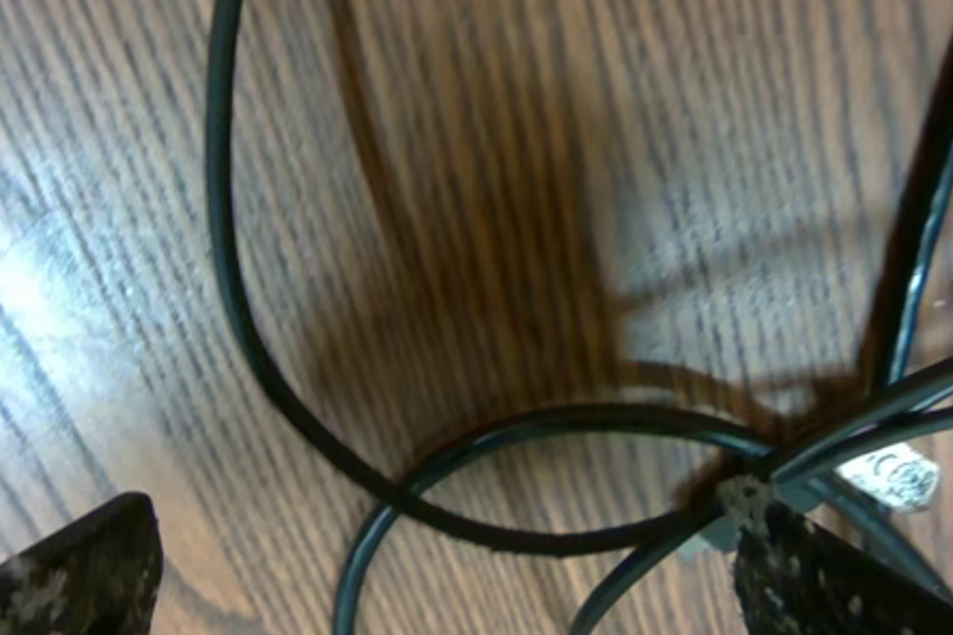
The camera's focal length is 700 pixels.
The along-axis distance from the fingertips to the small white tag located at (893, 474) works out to 29 mm.
